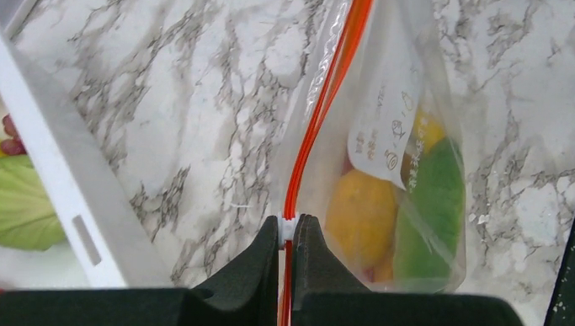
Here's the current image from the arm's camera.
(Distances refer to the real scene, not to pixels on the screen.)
Q1. Quick check: how far is the spot at (x=290, y=30) from the spot at (x=220, y=36)? A rough figure will do.
A1. 3 inches

Q2. Can you tell how far the spot at (x=217, y=226) is from the camera? A rough figure will do.
A2. 15 inches

Q3. camera to the spot at (x=114, y=8) longer than camera to the spot at (x=61, y=163)? (yes/no)
A3. yes

Q4. what is distance of the spot at (x=112, y=31) to the camera
A rough figure will do.
A4. 19 inches

Q5. Find the distance between the spot at (x=220, y=36) and the camera. A rough figure will do.
A5. 18 inches

Q6. Please report the distance between the lens and the spot at (x=65, y=227). A rough figure will do.
A6. 10 inches

Q7. Tell me the distance from the viewpoint to the spot at (x=290, y=30). A rough figure will do.
A7. 17 inches

